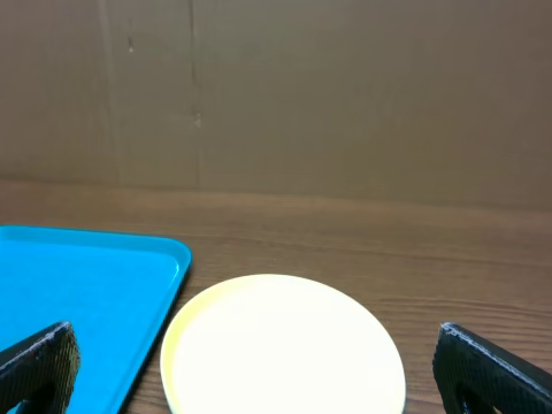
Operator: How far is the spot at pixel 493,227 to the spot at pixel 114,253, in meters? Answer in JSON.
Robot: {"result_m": 0.527}
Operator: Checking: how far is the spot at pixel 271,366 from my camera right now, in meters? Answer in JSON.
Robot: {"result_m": 0.301}
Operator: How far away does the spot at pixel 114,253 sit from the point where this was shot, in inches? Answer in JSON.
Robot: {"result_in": 17.6}
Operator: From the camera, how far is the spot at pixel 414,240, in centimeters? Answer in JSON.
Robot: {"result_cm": 51.4}
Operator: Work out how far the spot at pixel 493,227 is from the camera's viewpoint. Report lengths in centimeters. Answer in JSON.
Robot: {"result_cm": 55.8}
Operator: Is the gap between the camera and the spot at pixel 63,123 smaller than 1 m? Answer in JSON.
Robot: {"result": true}
